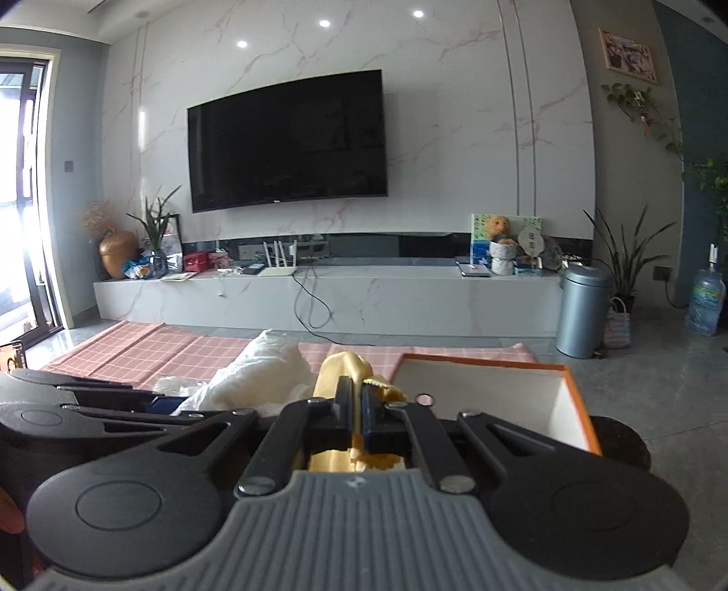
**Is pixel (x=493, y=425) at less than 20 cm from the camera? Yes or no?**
yes

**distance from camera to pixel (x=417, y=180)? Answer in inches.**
67.7 in

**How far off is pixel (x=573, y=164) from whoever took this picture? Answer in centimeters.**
150.4 cm

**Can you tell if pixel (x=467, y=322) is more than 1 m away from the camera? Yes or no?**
yes

